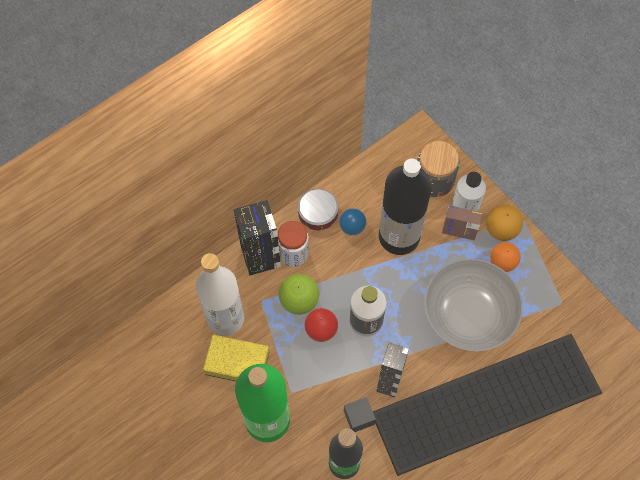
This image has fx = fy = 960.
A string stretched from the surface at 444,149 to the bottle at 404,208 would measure 0.8 feet.
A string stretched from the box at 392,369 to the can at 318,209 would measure 1.4 feet.
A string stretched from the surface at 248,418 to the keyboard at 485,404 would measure 1.6 feet.
